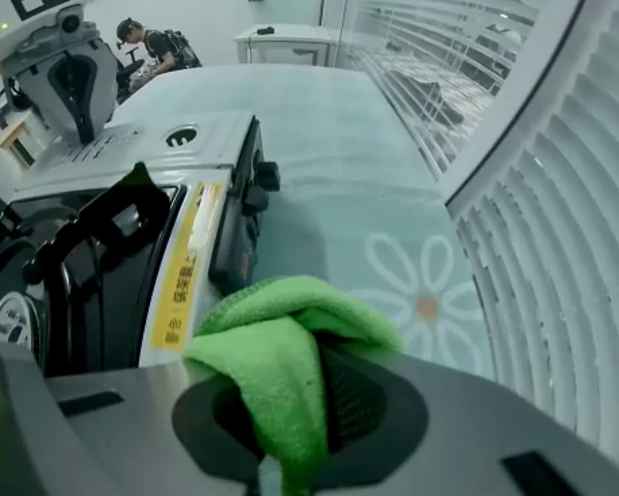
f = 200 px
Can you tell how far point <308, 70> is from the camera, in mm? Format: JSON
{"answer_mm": 404}
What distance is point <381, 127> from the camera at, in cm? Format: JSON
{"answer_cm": 29}
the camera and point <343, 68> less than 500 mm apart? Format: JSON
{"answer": false}
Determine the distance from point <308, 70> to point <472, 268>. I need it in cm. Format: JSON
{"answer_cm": 54}
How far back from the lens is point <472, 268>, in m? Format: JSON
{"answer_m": 0.20}
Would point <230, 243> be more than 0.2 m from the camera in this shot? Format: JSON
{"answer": false}
